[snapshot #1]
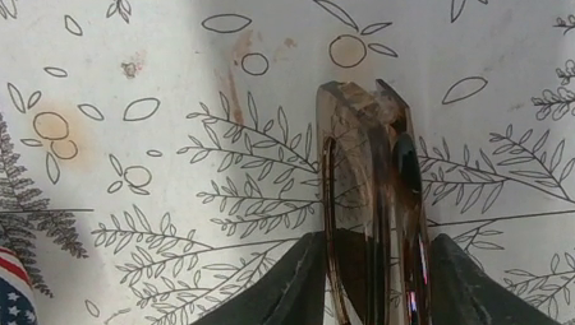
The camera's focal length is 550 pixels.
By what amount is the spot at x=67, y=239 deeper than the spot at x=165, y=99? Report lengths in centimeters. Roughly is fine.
2

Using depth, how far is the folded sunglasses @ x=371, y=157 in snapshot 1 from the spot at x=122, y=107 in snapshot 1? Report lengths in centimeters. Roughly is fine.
6

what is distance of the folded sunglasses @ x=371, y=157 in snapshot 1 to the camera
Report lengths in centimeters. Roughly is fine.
13

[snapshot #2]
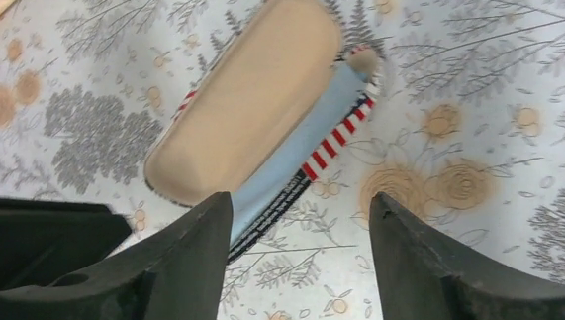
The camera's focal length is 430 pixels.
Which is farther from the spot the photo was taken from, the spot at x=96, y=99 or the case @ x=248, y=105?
spot at x=96, y=99

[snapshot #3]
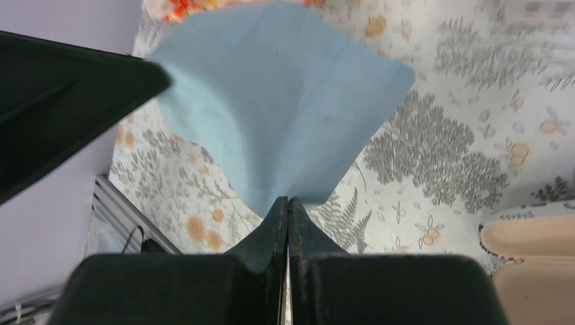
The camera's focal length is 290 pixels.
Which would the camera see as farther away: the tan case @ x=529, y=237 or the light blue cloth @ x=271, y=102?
tan case

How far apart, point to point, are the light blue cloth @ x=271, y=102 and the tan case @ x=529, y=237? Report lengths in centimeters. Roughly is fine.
22

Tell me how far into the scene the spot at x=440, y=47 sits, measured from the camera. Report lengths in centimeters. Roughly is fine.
25

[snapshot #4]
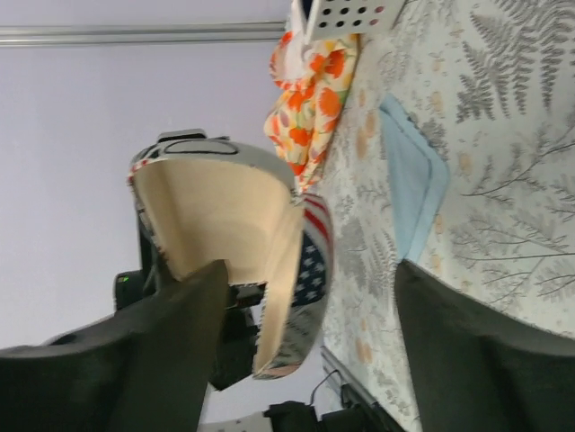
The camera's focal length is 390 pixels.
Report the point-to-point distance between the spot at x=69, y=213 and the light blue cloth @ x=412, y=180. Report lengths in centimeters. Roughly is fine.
71

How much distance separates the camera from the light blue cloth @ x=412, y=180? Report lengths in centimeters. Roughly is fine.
35

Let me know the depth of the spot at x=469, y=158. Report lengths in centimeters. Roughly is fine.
26

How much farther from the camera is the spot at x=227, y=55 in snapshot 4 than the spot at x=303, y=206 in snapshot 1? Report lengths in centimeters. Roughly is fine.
73

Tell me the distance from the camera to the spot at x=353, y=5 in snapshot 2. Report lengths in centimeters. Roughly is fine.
27

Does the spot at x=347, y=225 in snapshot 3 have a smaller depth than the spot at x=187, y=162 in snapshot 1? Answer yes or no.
No

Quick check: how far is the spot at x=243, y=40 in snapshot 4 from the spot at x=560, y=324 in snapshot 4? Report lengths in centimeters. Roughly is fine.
85

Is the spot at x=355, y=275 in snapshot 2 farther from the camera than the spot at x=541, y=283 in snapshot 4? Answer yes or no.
Yes

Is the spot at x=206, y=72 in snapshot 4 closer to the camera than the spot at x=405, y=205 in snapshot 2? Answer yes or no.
No

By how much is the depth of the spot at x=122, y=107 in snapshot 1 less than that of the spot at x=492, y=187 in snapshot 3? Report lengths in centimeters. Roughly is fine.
9

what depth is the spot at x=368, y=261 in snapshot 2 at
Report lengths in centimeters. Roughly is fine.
27

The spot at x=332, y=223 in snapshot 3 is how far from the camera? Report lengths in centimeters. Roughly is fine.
32

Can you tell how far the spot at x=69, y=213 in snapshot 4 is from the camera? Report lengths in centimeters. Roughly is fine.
80

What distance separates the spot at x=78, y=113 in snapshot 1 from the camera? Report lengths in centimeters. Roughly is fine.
15

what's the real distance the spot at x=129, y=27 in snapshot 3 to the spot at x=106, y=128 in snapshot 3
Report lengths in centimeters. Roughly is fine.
48

